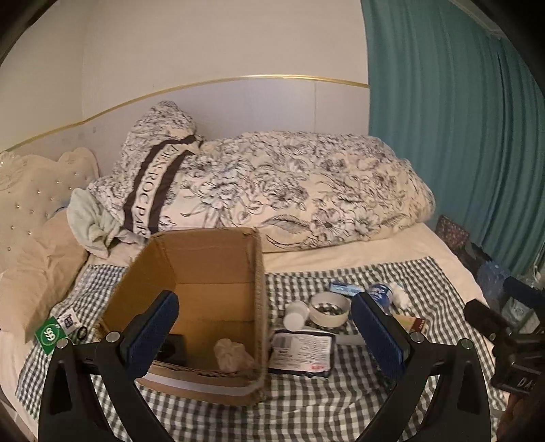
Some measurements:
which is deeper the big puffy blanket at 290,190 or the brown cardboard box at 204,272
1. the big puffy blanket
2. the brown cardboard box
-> 1.
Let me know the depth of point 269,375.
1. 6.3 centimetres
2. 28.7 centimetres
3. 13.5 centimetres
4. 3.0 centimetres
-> 2.
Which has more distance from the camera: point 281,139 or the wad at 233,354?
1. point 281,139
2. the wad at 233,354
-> 1.
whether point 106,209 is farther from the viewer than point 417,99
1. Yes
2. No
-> 2.
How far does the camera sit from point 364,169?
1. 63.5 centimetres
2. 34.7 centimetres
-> 1.
